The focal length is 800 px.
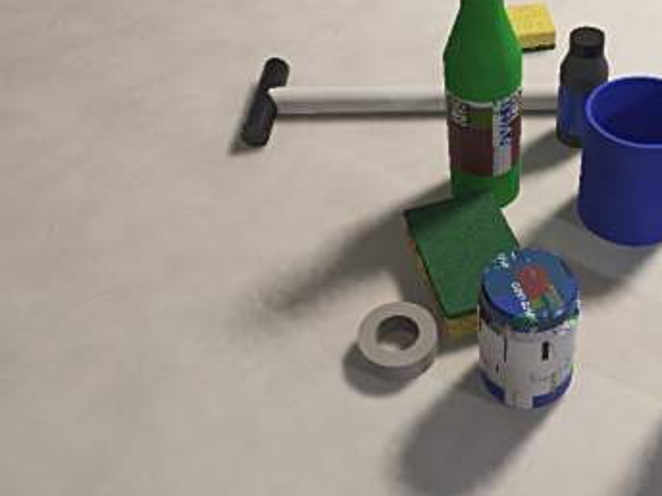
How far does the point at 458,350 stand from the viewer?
0.572 m

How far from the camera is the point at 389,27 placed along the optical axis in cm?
87.6

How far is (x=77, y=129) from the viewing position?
0.824 m

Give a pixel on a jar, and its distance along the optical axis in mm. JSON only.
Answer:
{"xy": [528, 327], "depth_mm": 465}

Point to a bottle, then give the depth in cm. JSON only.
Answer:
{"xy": [580, 81], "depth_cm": 64.6}

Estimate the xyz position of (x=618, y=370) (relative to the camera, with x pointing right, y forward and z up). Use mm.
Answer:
(200, 539, -85)

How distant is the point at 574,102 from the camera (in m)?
0.663

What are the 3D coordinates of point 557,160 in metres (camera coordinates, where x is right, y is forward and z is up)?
(0.202, 0.691, 0.078)

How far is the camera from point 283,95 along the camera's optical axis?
0.775 m

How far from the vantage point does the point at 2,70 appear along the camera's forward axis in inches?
36.24

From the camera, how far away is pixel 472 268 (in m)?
0.584

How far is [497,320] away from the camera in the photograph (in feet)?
1.558
